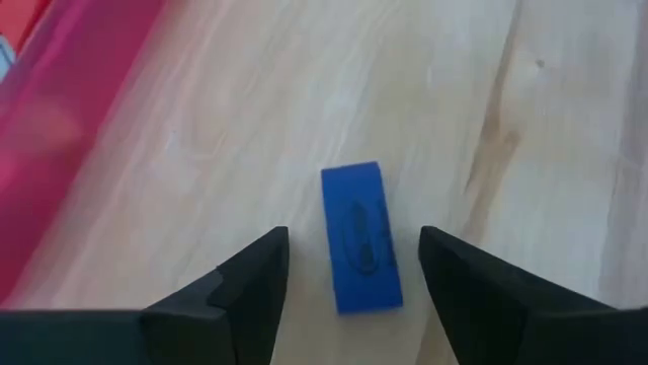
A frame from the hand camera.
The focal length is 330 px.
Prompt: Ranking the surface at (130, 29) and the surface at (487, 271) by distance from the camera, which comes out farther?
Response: Farther: the surface at (130, 29)

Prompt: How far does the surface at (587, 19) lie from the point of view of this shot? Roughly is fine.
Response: Maybe 13 centimetres.

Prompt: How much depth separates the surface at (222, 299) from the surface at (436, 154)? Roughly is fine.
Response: by 6 centimetres

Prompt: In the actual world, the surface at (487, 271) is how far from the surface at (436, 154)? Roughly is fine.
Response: I'd say 6 centimetres.

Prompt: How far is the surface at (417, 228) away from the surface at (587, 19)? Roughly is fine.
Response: Straight line: 11 centimetres.

